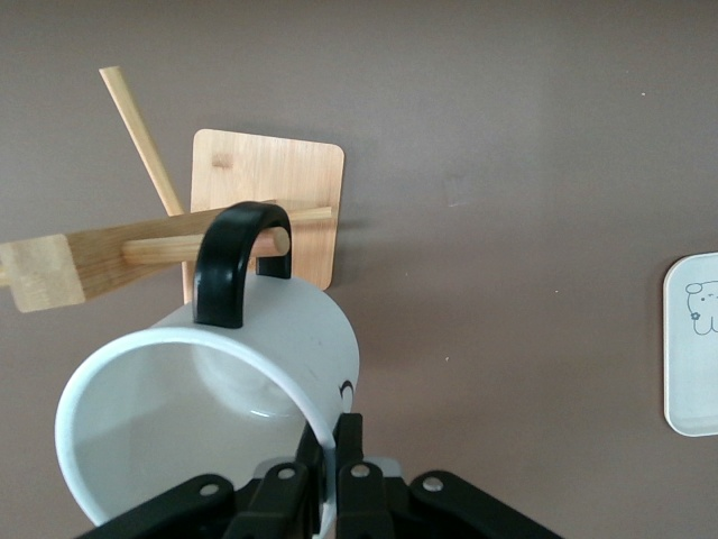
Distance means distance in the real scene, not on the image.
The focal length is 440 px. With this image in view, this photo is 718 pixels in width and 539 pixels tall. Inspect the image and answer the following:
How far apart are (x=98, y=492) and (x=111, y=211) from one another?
1.354 feet

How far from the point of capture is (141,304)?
0.502 metres

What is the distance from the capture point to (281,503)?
10.2cm

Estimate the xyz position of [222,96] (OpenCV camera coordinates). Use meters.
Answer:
(-0.148, -0.189, 0.459)

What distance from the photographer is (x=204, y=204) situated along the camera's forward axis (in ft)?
1.559

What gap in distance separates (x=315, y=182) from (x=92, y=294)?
0.318 m

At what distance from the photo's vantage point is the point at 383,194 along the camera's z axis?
47.5cm

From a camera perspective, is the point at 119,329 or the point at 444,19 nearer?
the point at 444,19

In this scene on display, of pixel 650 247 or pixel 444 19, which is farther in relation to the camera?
pixel 650 247

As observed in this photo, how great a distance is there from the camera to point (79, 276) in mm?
168

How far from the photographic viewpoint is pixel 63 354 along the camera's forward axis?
51.5cm

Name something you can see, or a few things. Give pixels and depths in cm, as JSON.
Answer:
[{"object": "black handle", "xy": [236, 264], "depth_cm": 12.7}]

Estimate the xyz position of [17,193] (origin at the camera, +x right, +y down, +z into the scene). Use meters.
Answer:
(-0.386, -0.090, 0.482)

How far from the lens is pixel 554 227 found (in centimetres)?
47.8

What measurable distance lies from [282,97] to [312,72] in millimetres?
41

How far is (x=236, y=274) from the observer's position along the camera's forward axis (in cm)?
12.7

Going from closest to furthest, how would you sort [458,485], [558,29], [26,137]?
[458,485] → [558,29] → [26,137]

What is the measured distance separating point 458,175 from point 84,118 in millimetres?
409
